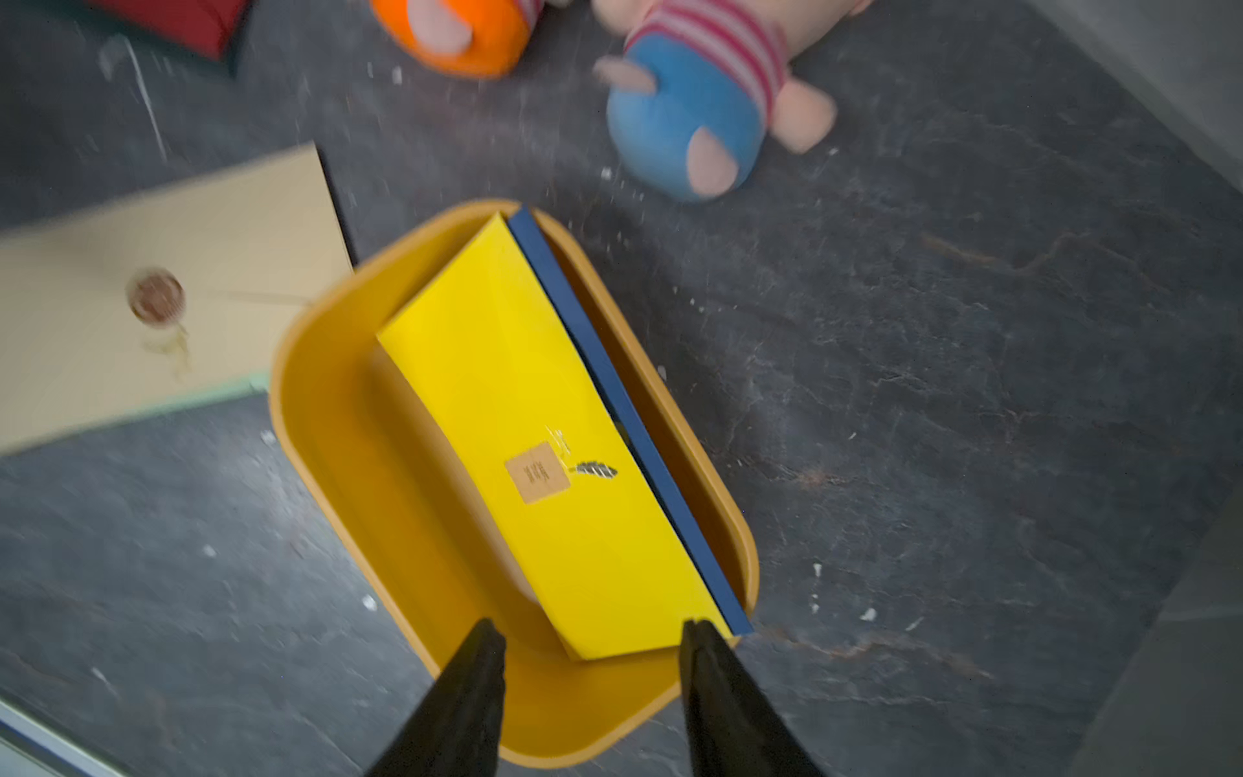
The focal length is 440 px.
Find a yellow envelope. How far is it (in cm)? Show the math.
Pixel: (538, 429)
Edge pixels: (439, 276), (653, 648)
Size in the image = √((653 - 439)² + (648 - 276)²) = 429 px
Actual size ≈ 21.1 cm
Depth = focal length · actual size / size in the image = 440 · 21.1 / 429 = 21.6 cm
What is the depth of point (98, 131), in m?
0.245
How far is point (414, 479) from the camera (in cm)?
25.5
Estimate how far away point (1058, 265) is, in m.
0.298
